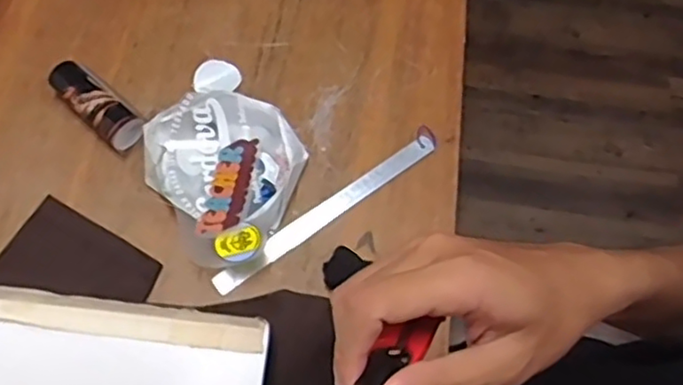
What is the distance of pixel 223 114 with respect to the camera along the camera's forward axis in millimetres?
846

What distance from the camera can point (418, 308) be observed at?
26.3 cm

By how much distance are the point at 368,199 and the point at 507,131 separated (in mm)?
1017

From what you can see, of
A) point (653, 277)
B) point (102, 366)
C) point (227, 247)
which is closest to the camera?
point (653, 277)

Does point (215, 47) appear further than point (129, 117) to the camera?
Yes

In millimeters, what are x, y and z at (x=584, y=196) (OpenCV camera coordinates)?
(638, 11, 1730)

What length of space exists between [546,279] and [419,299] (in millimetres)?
63

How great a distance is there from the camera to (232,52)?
91.2 cm

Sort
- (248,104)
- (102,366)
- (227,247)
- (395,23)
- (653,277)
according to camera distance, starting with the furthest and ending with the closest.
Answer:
(395,23)
(248,104)
(227,247)
(102,366)
(653,277)

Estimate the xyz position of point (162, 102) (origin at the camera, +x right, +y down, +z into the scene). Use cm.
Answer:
(-23.9, -12.1, 88.0)

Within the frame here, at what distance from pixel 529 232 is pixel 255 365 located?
4.063 feet

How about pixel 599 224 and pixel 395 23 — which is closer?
pixel 395 23

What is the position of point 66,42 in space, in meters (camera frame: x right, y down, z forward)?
(-0.378, -0.207, 0.903)

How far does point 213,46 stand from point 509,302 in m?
0.736

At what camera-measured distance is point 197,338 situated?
1.983 ft

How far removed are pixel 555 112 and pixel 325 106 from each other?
109.4 centimetres

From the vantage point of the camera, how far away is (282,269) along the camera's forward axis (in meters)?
0.813

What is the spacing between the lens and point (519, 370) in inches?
10.81

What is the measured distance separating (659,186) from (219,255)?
1.405 m

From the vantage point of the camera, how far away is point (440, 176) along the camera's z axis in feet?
2.836

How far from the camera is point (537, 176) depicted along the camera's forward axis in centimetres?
173.5

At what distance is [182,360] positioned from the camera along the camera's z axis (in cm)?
59.3

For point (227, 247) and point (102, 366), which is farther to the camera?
point (227, 247)
